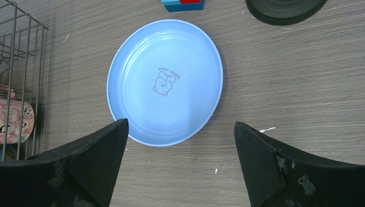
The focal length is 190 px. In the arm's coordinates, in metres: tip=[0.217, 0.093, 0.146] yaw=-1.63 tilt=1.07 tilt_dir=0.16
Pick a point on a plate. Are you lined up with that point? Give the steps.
Plate: at (165, 81)
Where the gripper would land, going straight down: (215, 128)
Error right in the picture ≈ -0.080 m
Error up in the picture ≈ 0.077 m
Picture right, in the arm's axes = (cos(yaw), sin(yaw)) = (cos(-1.63), sin(-1.63)) = (-0.059, -0.998)
Picture up, in the arm's axes = (-sin(yaw), cos(yaw)) = (0.998, -0.059)
Move = error right · picture right + error up · picture up = -0.080 · (-0.059, -0.998) + 0.077 · (0.998, -0.059) = (0.082, 0.075) m
Goal = tip + move = (0.217, 0.093) + (0.082, 0.075) = (0.299, 0.168) m
Length of the move = √(0.082² + 0.075²) = 0.111 m
Lined up (within 0.02 m)? 0.111 ≥ 0.02, so no
